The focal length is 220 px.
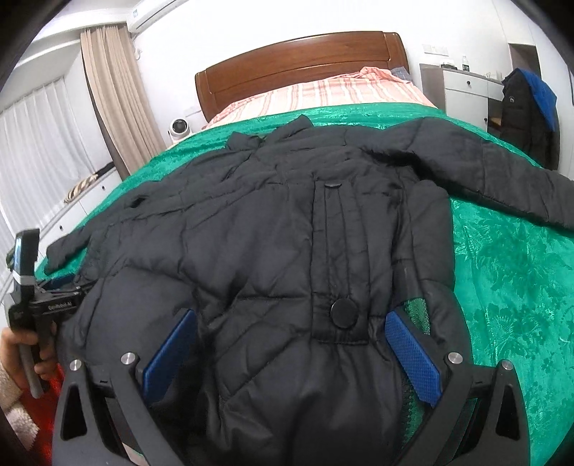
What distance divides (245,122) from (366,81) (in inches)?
39.65

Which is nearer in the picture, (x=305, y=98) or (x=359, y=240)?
(x=359, y=240)

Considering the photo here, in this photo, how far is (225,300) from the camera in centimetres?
12.7

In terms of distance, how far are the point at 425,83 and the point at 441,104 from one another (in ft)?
1.119

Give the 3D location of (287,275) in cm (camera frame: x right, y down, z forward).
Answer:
(-0.1, 1.6, 11.9)

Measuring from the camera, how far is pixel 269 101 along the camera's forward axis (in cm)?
129.2

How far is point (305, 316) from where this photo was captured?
0.103 meters

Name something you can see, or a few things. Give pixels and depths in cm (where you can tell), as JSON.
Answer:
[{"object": "white dresser", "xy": [466, 93]}, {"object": "black snap", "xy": [343, 313], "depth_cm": 9.9}, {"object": "wooden headboard", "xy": [298, 61], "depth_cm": 132.3}]

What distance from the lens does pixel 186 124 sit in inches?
73.86

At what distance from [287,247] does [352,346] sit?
6.7 centimetres

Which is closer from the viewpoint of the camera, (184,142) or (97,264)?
(97,264)

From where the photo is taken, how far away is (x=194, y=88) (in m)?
1.658

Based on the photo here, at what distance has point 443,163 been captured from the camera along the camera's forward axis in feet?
0.590

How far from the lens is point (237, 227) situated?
0.154 m

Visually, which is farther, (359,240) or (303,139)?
(303,139)

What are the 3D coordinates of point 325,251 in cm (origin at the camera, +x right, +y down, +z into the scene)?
(2.1, 0.3, 12.3)

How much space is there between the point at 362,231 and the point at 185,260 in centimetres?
11.9

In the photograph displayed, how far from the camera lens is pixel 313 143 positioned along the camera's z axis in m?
0.355
